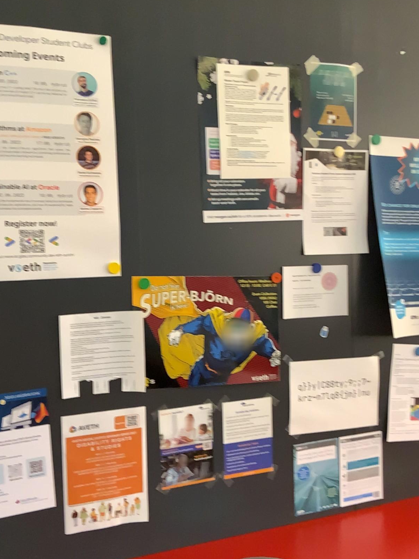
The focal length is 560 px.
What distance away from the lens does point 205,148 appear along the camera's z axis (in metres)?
1.46

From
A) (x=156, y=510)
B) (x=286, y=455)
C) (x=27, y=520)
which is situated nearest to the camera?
(x=27, y=520)

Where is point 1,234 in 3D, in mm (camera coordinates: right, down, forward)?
(-482, -104, 1291)

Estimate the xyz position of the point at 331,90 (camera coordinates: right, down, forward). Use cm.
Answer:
(34, -53, 158)

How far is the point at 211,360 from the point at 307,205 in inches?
20.1

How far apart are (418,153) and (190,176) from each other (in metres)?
0.73

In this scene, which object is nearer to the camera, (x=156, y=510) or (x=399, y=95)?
(x=156, y=510)

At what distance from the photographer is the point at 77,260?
53.3 inches

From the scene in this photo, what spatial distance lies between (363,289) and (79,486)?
0.95 m

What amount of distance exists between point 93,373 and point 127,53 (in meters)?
0.79

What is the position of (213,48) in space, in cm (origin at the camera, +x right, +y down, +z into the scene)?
(1, -60, 146)

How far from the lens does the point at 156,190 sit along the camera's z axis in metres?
1.42

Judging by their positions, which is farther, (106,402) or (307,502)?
(307,502)

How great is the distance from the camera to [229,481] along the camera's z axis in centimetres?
153

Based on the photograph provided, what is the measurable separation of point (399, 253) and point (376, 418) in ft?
1.65

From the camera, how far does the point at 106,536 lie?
1.41m

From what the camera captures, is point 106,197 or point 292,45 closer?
point 106,197

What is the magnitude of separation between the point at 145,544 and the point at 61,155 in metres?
1.01

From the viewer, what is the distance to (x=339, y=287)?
1.62 meters

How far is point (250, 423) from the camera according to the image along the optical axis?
154cm

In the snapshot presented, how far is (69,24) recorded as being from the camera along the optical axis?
1322mm

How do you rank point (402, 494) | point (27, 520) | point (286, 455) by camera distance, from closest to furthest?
point (27, 520)
point (286, 455)
point (402, 494)

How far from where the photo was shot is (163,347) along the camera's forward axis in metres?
1.45
